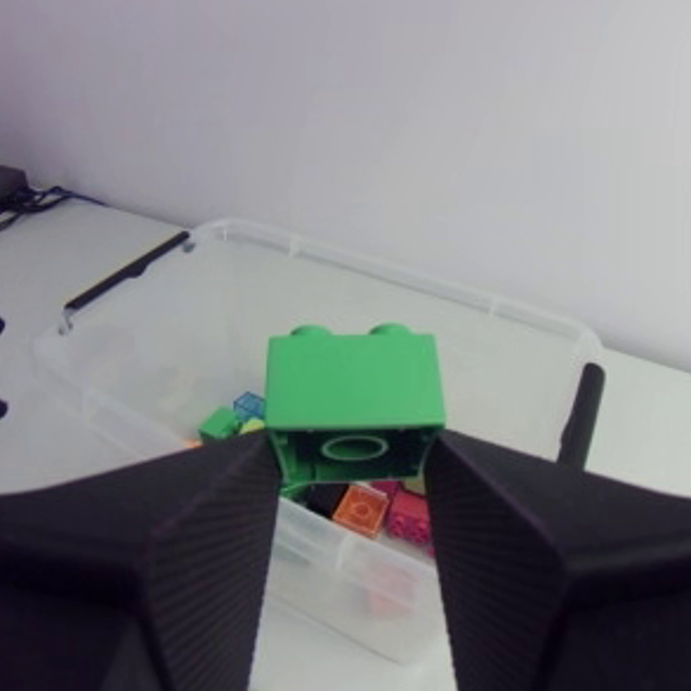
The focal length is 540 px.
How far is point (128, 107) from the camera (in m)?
0.704
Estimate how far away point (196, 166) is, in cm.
70.4
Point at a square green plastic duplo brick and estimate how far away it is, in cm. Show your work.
Position in the image: (352, 383)
Edge pixels: (268, 406), (442, 398)
Size in pixels = √((442 − 268)² + (406 − 398)²) = 174 px
Physical size ≈ 3.0 cm
Depth = focal length × physical size ÷ size in pixels = 540 × 3.0 ÷ 174 = 9.3 cm
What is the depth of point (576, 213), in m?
0.518
